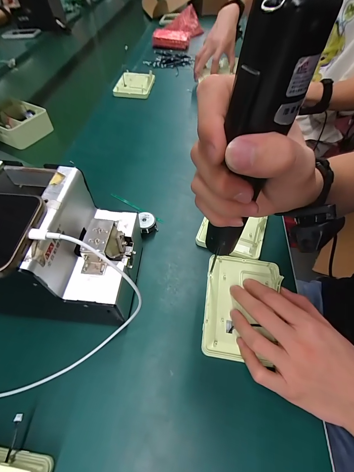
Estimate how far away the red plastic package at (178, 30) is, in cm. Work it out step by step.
Opposite edges: (152, 47), (197, 15)
True size ≈ 21.6 cm
Size in pixels = √((197 − 152)² + (47 − 15)²) = 55 px
Focal length ≈ 230 px
Distance = focal length × true size ÷ size in pixels = 230 × 21.6 ÷ 55 = 90.3 cm
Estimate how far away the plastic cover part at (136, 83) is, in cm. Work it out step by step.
Opposite edges: (115, 85), (153, 85)
True size ≈ 11.1 cm
Size in pixels = 153 − 115 = 38 px
Distance = focal length × true size ÷ size in pixels = 230 × 11.1 ÷ 38 = 67.2 cm
